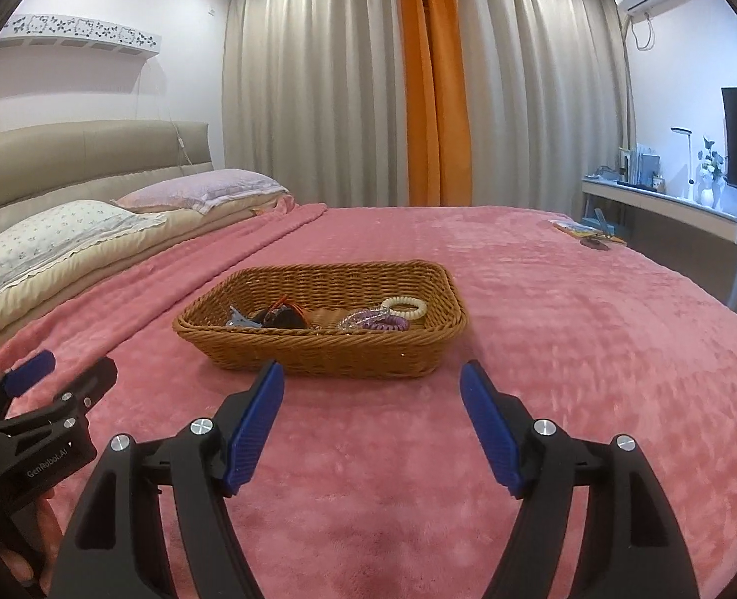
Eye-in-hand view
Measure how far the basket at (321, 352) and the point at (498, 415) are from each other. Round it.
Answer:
Estimated: 19 cm.
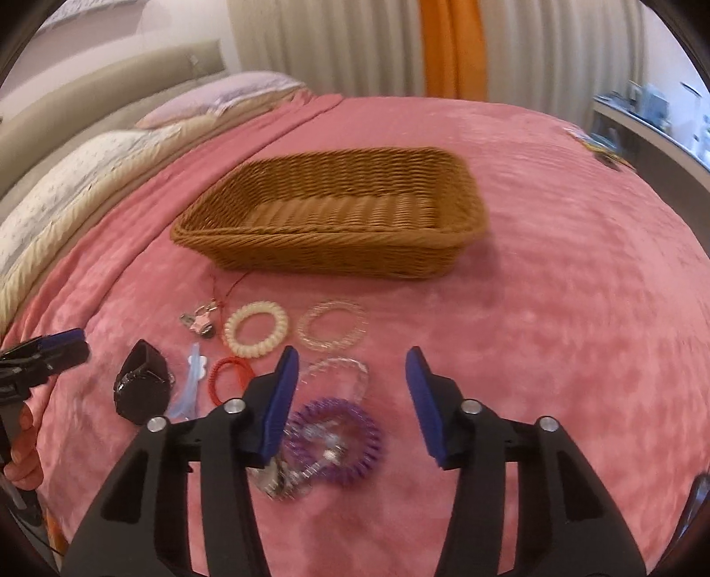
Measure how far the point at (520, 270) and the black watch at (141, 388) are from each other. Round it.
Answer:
Estimated: 33 cm.
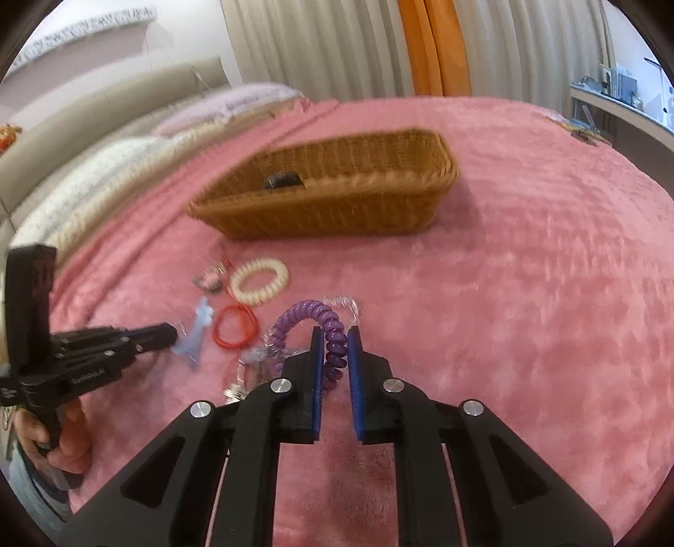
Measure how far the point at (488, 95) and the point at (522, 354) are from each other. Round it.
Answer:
Estimated: 201 cm.
